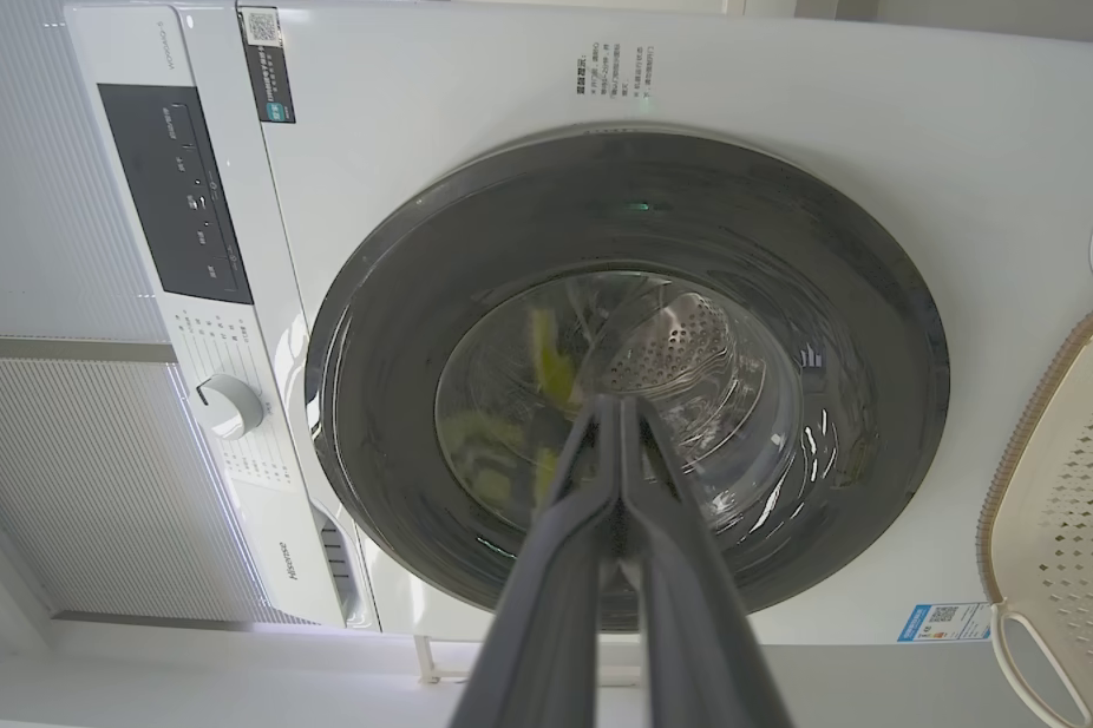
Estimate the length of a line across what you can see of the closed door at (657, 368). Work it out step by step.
Real size ~ 44.8 cm
Endpoints: (302, 368), (948, 368)
Size in the image = 948 - 302 = 646 px
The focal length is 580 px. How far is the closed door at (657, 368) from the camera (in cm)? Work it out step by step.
Distance from the camera = focal length * real size / size in the image = 580 * 44.8 / 646 = 40.2 cm
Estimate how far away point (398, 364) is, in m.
0.41
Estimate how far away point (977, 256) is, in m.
0.41
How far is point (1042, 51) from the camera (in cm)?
34.5
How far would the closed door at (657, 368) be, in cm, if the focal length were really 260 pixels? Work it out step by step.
Distance from the camera = focal length * real size / size in the image = 260 * 44.8 / 646 = 18.0 cm
